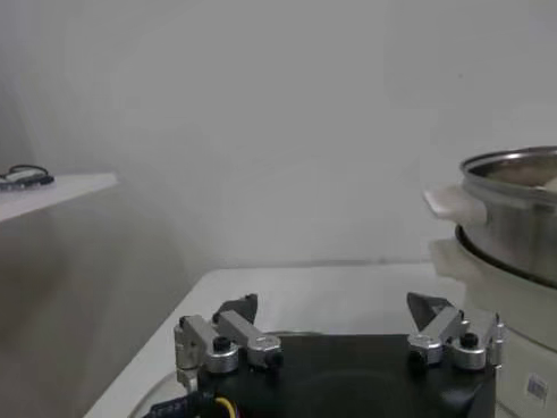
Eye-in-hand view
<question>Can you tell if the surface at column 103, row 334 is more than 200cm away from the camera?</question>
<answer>No.</answer>
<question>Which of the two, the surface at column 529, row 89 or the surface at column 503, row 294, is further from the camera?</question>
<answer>The surface at column 529, row 89.</answer>
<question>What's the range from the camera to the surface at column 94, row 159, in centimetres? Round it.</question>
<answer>73cm.</answer>
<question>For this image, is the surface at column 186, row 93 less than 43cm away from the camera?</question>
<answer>No.</answer>
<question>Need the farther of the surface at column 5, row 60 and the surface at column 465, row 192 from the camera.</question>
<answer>The surface at column 5, row 60.</answer>
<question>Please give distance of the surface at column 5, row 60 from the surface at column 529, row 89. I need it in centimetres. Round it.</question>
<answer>91cm.</answer>
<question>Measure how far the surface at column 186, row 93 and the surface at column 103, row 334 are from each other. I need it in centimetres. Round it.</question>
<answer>55cm.</answer>
